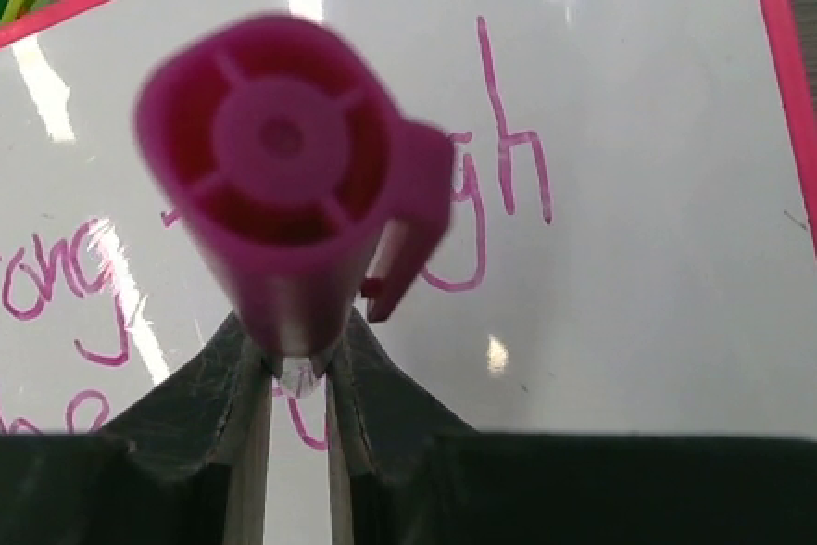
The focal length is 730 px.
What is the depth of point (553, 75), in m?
0.20
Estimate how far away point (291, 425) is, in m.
0.24
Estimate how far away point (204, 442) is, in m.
0.08
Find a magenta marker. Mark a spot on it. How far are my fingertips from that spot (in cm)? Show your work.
Where the fingertips would meet: at (298, 316), depth ≈ 14.9 cm
Magenta marker: at (306, 191), depth ≈ 6.0 cm
Ahead = object depth − fingertip depth = 6.0 − 14.9 = -8.9 cm
Right of the fingertips ≈ 0.2 cm
Down from the fingertips ≈ -2.1 cm
Straight-line distance = √(ahead² + right² + down²) = √((-8.9)² + 0.2² + (-2.1)²) = 9.1 cm
